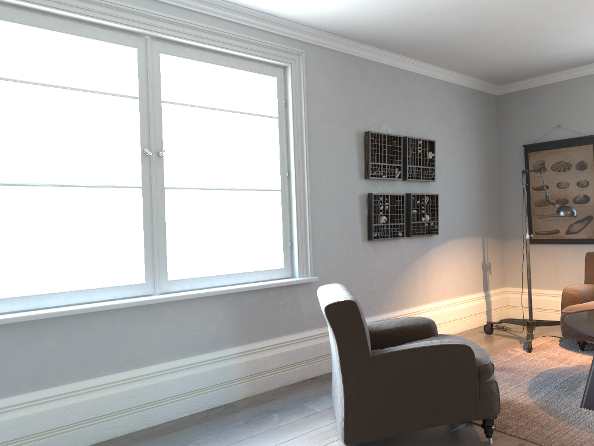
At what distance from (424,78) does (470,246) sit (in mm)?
1886

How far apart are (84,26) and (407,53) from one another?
289 centimetres

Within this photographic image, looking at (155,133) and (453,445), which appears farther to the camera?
(155,133)

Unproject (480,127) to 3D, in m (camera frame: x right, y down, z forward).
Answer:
(2.10, -1.06, 5.90)

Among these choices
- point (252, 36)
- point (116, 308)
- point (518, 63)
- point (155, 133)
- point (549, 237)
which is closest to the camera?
point (116, 308)

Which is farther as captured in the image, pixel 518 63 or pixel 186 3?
pixel 518 63

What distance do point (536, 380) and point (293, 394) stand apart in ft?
5.62

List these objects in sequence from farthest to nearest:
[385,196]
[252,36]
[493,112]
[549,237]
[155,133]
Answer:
[493,112] → [549,237] → [385,196] → [252,36] → [155,133]

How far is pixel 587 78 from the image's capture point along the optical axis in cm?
543

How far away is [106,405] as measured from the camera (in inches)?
116

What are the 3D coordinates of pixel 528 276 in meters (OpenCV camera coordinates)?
(2.18, 0.53, 4.85)

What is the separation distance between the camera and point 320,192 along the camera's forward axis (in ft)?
13.7

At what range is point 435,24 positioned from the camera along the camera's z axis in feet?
13.4

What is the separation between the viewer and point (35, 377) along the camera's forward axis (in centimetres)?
274

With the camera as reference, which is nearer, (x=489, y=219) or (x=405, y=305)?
(x=405, y=305)

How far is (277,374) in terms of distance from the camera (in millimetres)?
3770

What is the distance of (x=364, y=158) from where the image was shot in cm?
455

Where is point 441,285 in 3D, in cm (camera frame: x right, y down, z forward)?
(148, 67, 526)

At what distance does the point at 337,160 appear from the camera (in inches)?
170

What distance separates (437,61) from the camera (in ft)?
16.5

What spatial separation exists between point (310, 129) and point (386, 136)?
86 centimetres

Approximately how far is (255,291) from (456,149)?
119 inches

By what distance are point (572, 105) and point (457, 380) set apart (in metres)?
4.16
